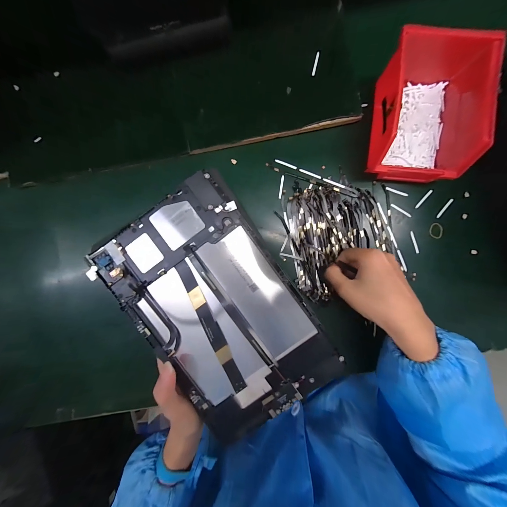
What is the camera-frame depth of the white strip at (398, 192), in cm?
29.9
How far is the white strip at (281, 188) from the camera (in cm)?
30.2
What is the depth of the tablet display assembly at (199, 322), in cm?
21.4
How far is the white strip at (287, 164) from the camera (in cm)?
30.1
